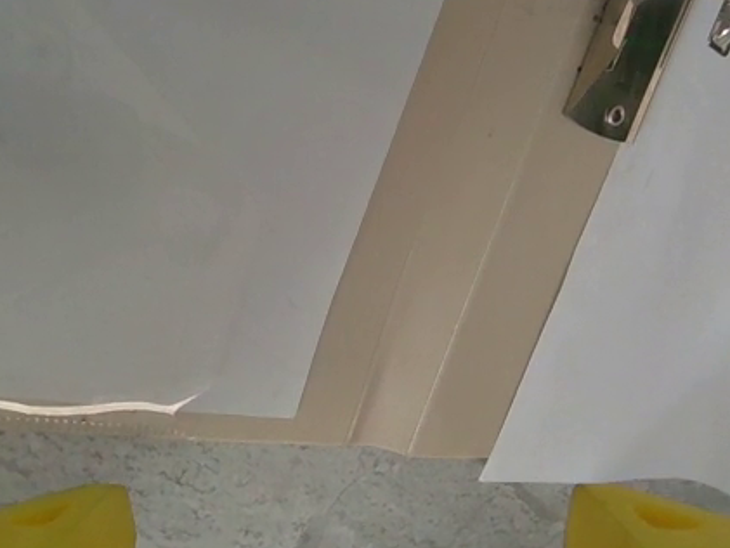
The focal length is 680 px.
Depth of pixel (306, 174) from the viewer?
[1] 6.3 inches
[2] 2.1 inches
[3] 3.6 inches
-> [1] 6.3 inches
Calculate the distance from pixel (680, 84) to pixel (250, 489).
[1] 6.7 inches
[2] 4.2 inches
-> [1] 6.7 inches
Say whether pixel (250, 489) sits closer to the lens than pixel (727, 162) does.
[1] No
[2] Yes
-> [2] Yes
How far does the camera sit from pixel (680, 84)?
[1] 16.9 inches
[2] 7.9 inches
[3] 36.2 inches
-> [2] 7.9 inches
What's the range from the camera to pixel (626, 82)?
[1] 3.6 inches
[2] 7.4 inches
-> [2] 7.4 inches
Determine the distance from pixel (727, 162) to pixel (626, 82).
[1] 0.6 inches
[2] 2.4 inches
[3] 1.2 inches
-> [2] 2.4 inches
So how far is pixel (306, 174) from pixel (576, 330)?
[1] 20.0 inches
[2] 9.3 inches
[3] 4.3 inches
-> [3] 4.3 inches
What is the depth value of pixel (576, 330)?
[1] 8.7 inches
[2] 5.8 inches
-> [1] 8.7 inches
